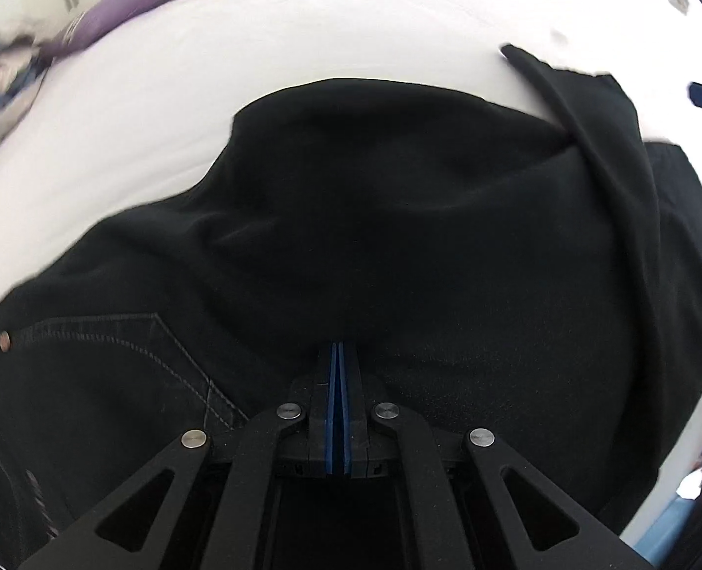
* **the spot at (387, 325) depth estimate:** 185 mm
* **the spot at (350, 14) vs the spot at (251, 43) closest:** The spot at (251, 43)
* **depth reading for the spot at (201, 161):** 239 mm
